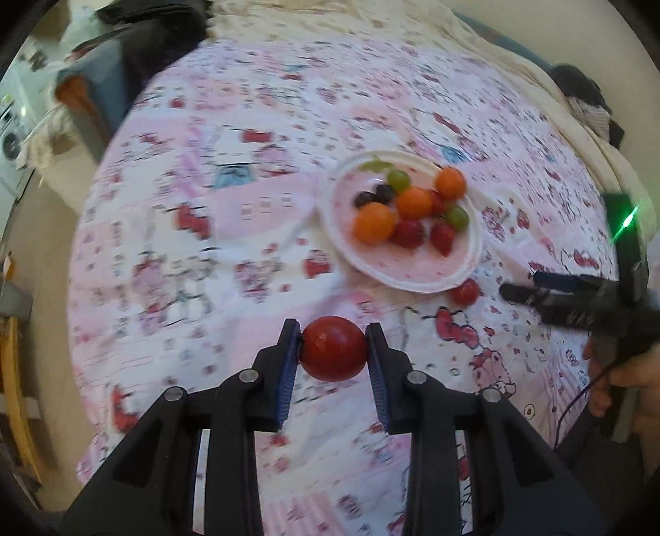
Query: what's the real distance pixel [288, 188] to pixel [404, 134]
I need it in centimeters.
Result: 20.4 centimeters
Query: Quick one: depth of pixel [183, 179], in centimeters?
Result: 24.2 centimeters
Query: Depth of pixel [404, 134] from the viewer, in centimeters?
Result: 33.4 centimeters
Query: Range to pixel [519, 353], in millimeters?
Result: 210 millimeters
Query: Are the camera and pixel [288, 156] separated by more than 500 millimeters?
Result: No
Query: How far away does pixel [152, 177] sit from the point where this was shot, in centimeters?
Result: 23.1 centimeters
